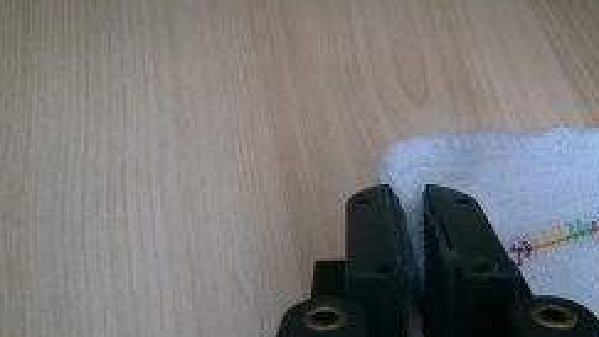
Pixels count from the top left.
Query: What's the distance from my viewpoint to pixel (25,195)? (in centimeters)
Result: 13.8
Query: In this image, is pixel (154,291) over 5 cm away from the camera?
Result: Yes
Query: ok so pixel (43,84) and pixel (496,249), which one is further away from the camera in this shot
Result: pixel (43,84)
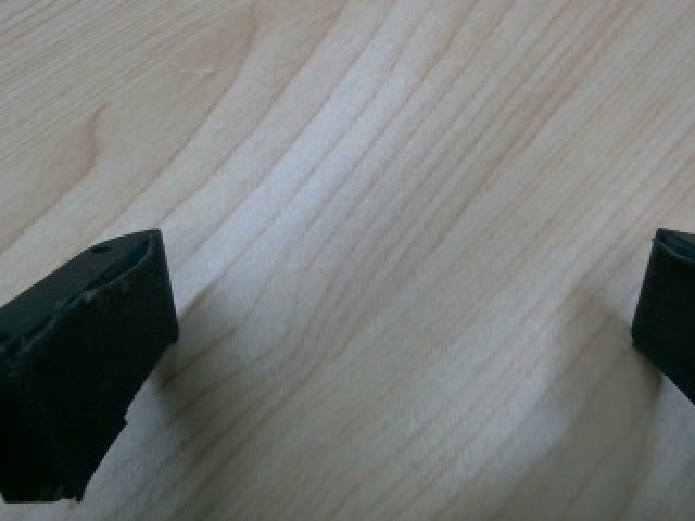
Query: What's the distance from my viewpoint to pixel (459,255)? (in centimeters)
Result: 10.0
Query: In this image, is pixel (674,415) over 21 cm away from the camera?
Result: No
Query: ok so pixel (437,456) and pixel (585,109), which one is further away from the camera in this shot
Result: pixel (585,109)
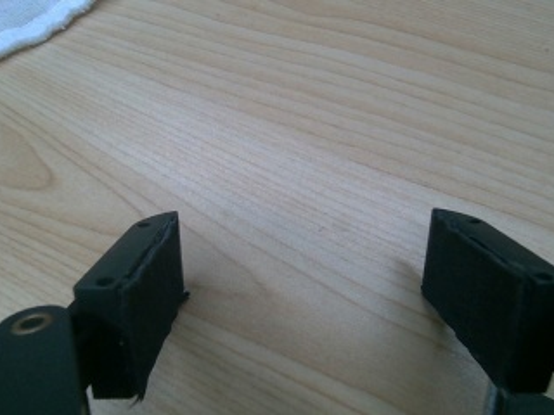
Query: What's the distance from my viewpoint to pixel (40,203)? (in centimeters)
Result: 12.0
Query: In this image, is pixel (305,185) over 9 cm away from the camera?
Result: Yes
Query: ok so pixel (293,38) and pixel (366,320), which one is further away from the camera in this shot
Result: pixel (293,38)
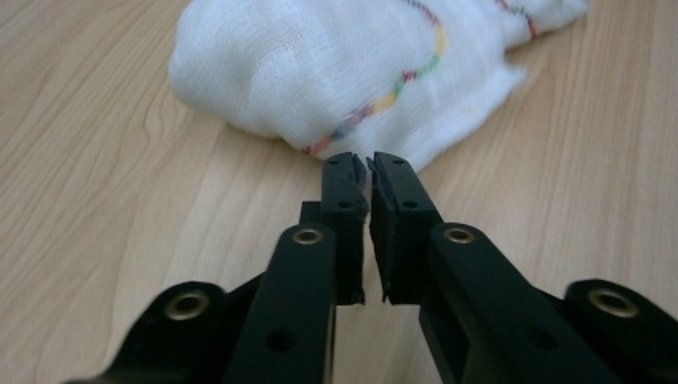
Query: What's the distance from my viewpoint to pixel (327,357)? (in centimeters)
Result: 5.1
Query: In this image, is pixel (83,184) over 8 cm away from the camera?
Result: Yes
Query: ok so pixel (552,127) and pixel (389,328), which one is further away from the camera in this shot
Result: pixel (552,127)
